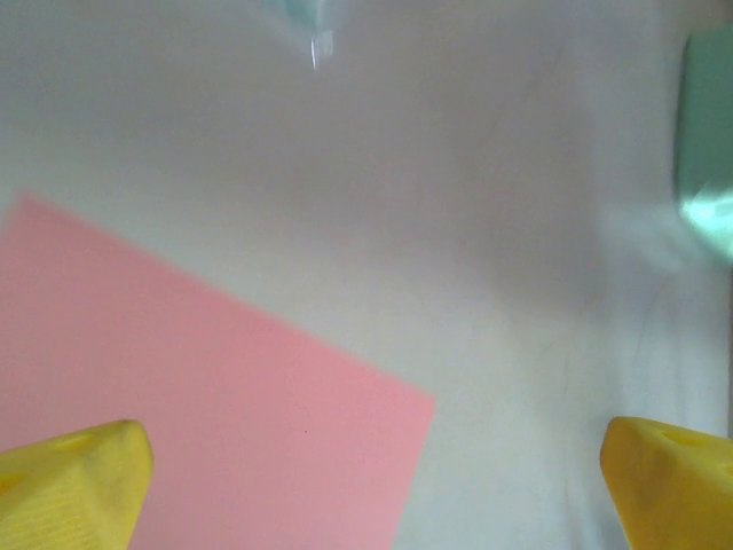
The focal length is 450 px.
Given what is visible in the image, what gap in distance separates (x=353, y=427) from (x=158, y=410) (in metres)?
0.086

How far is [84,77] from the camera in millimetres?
141

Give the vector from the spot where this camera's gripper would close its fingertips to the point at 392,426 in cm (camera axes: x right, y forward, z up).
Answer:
(1.1, 12.6, -3.9)

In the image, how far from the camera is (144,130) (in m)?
0.152

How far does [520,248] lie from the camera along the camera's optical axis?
291 mm

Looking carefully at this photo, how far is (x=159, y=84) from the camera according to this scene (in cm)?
15.5

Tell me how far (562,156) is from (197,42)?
0.263 meters

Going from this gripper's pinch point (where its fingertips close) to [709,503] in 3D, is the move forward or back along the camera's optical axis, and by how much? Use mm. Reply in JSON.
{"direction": "back", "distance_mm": 28}

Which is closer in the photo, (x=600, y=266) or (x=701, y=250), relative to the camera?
(x=600, y=266)

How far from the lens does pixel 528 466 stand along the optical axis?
29.3cm

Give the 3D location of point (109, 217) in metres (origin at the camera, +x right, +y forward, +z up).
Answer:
(-0.083, 0.145, 0.018)

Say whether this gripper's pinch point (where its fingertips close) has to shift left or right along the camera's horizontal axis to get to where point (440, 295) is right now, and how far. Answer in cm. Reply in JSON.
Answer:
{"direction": "right", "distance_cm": 3.8}

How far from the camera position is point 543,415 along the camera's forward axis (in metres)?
0.305

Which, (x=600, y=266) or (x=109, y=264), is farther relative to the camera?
(x=600, y=266)

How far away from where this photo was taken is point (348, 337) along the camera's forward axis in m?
0.204

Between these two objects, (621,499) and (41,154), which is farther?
(41,154)

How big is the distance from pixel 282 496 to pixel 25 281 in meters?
0.121

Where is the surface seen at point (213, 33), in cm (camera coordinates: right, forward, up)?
(-5.7, 16.7, 9.0)

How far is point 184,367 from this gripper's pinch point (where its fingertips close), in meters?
0.093

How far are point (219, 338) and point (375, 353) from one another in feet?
0.249

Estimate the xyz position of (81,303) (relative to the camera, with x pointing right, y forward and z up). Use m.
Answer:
(-0.089, 0.140, -0.009)

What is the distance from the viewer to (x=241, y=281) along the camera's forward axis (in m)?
0.172

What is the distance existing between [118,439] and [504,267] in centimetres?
23.8

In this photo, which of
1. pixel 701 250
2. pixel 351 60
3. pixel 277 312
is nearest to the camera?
pixel 277 312

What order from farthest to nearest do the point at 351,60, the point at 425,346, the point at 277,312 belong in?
the point at 425,346, the point at 351,60, the point at 277,312

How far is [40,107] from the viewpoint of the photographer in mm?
134

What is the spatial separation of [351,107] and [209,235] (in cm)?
9.1
